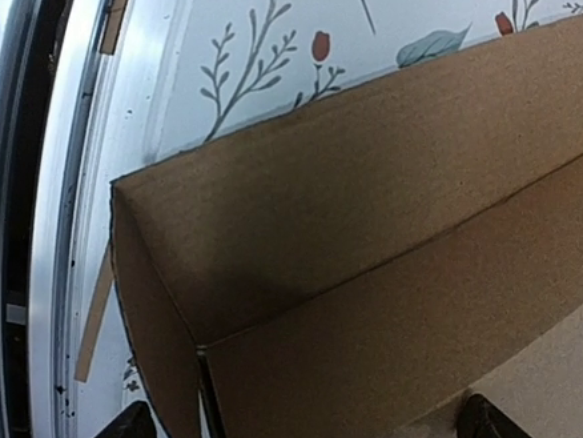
[INFO] real distance the surface at (192, 390) to the surface at (442, 302): 0.071 m
[INFO] viewer distance to the surface at (411, 116): 0.131 m
[INFO] estimated 3D distance, the surface at (495, 87) to the surface at (567, 192): 0.045 m
[INFO] measured distance the surface at (35, 405) to the surface at (411, 116): 0.173 m
[INFO] nearer the camera, the surface at (442, 302) or the surface at (567, 192): the surface at (442, 302)
